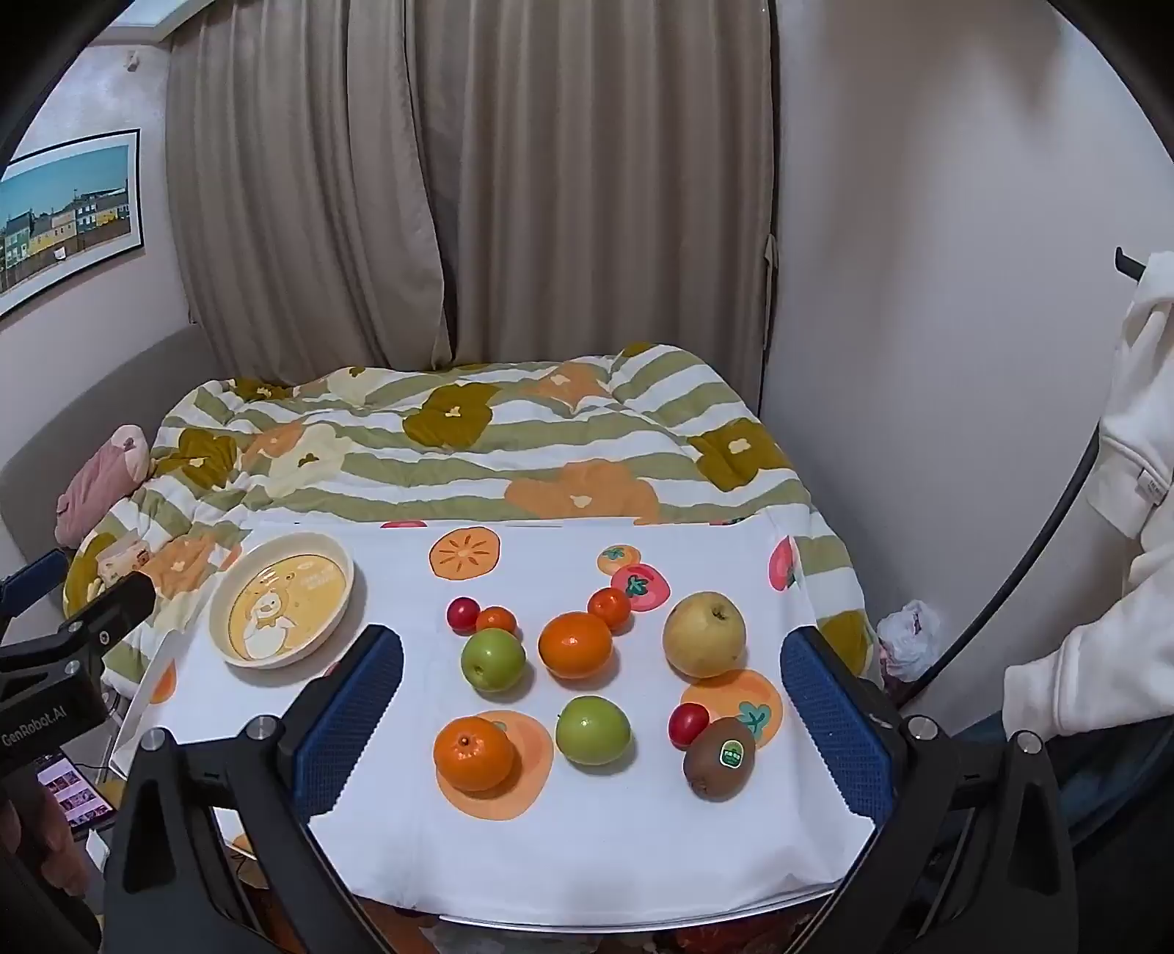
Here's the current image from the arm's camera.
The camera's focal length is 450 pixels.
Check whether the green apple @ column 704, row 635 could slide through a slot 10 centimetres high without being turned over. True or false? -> true
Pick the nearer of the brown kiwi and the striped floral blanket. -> Looks like the brown kiwi.
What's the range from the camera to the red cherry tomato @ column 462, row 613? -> Around 39.3 centimetres.
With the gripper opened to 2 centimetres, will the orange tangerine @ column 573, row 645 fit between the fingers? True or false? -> false
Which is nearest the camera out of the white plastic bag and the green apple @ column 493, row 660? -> The green apple is closest.
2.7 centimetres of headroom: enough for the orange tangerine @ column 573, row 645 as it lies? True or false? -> false
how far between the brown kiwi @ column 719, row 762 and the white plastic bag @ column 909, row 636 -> Estimated: 63.4 centimetres.
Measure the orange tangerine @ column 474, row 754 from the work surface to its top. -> Its top is 4.0 centimetres up.
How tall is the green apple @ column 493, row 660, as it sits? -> Its top is 4.7 centimetres up.
